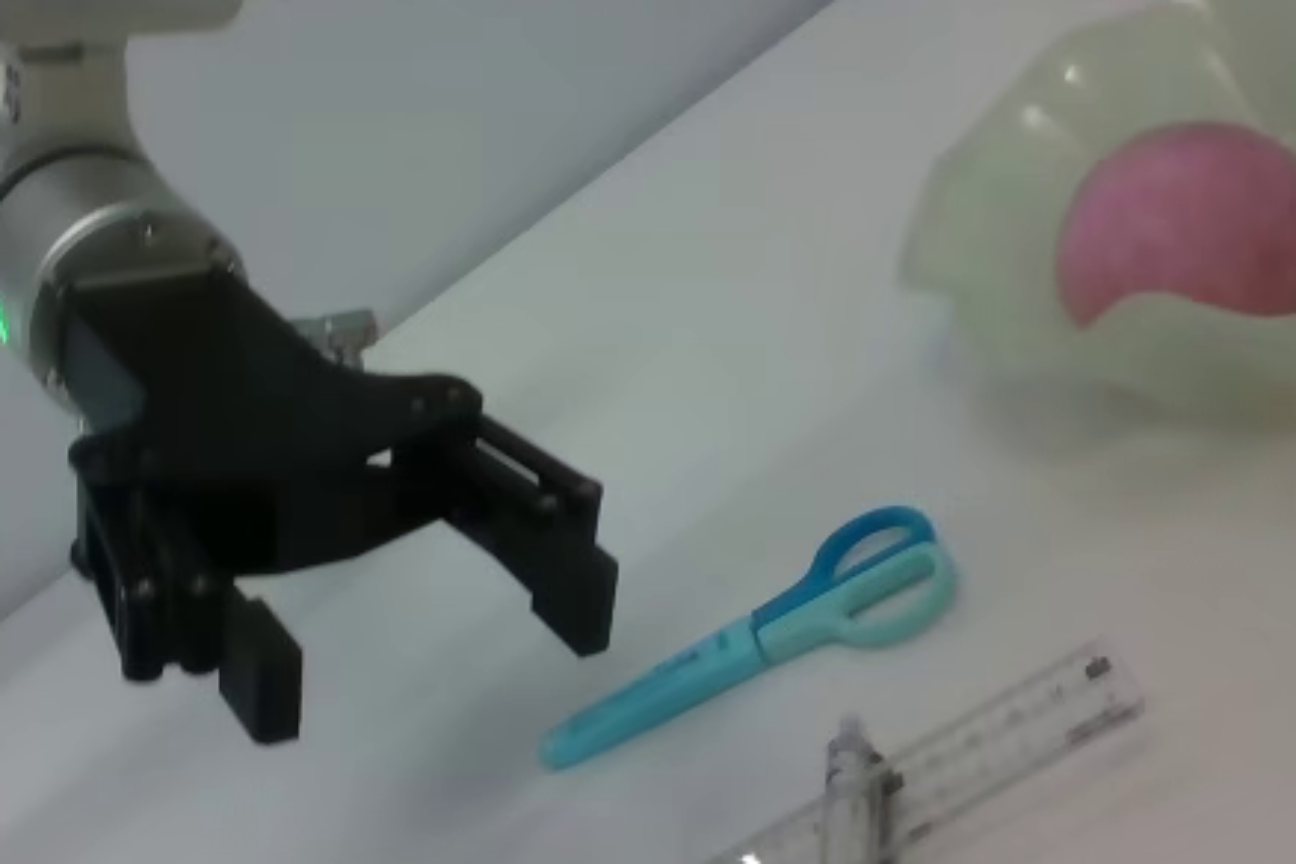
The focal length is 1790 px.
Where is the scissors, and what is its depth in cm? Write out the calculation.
Pixel: (756, 634)
Opposite edges: (542, 748), (942, 548)
Span in the image = sqrt((942 - 542)**2 + (748 - 548)**2) = 447 px
Physical span ~ 12.0 cm
Distance from the camera = focal length * physical span / span in the image = 1790 * 12.0 / 447 = 48.1 cm
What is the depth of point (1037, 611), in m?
0.437
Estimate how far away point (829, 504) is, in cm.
52.9
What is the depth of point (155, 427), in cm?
41.0
